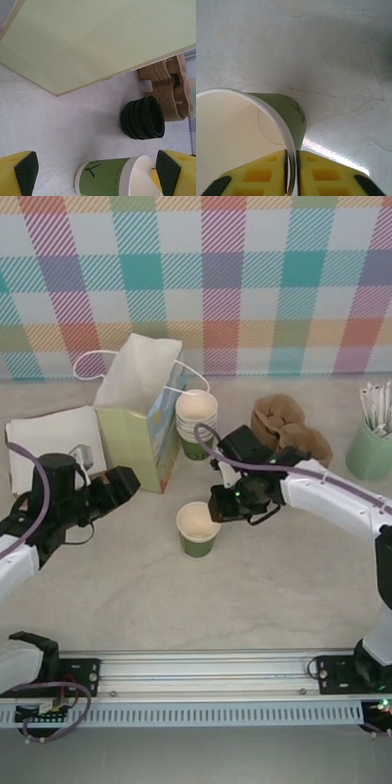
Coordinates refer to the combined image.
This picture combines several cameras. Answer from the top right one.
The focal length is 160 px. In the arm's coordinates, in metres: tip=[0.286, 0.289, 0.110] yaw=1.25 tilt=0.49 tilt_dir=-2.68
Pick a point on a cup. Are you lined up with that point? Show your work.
Cup: at (221, 134)
Going straight down, the gripper lands at: (291, 159)
Error right in the picture ≈ -0.071 m
Error up in the picture ≈ -0.001 m
Picture right, in the arm's axes = (cos(yaw), sin(yaw)) = (cos(1.25), sin(1.25)) = (0.315, 0.949)
Picture up, in the arm's axes = (-sin(yaw), cos(yaw)) = (-0.949, 0.315)
Move = error right × picture right + error up × picture up = -0.071 × (0.315, 0.949) + (-0.001) × (-0.949, 0.315) = (-0.021, -0.068) m
Goal = tip + move = (0.286, 0.289) + (-0.021, -0.068) = (0.265, 0.221) m
Distance to move = √((-0.021)² + (-0.068)²) = 0.071 m
Lined up (within 0.02 m)? 0.071 ≥ 0.02, so no
